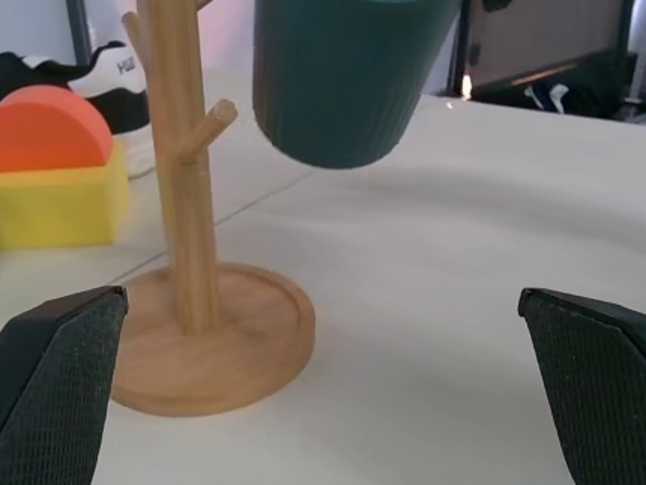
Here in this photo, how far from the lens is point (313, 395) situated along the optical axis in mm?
298

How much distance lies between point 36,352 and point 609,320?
0.074 meters

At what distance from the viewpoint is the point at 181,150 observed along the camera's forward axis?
0.254m

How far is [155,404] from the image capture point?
0.277 meters

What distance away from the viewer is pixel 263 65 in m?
0.247

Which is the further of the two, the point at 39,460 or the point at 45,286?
the point at 45,286

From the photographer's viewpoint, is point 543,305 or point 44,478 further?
point 543,305

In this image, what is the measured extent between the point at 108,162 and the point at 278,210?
138 millimetres

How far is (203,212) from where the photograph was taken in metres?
0.281

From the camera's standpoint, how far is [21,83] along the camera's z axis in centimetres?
47.9

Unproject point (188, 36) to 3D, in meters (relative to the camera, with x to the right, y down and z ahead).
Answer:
(-0.054, -0.082, 0.235)

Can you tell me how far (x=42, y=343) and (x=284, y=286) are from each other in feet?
0.931

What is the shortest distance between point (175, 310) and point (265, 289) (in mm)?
55

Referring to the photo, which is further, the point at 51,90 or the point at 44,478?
the point at 51,90

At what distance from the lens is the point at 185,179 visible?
26.6 cm

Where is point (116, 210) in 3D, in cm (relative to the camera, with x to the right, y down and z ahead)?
(-15.6, -2.4, 43.7)

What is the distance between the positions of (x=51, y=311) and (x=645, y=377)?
77 millimetres

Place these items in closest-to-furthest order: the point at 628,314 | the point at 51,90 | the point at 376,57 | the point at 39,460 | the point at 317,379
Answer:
the point at 39,460 → the point at 628,314 → the point at 376,57 → the point at 317,379 → the point at 51,90

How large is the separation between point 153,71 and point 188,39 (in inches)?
0.78

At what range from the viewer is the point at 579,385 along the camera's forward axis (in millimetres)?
88

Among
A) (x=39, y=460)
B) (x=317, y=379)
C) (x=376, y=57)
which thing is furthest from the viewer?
(x=317, y=379)

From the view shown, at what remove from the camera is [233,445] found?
0.874 feet

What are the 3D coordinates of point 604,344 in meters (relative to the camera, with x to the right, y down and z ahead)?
(0.038, 0.014, 0.083)
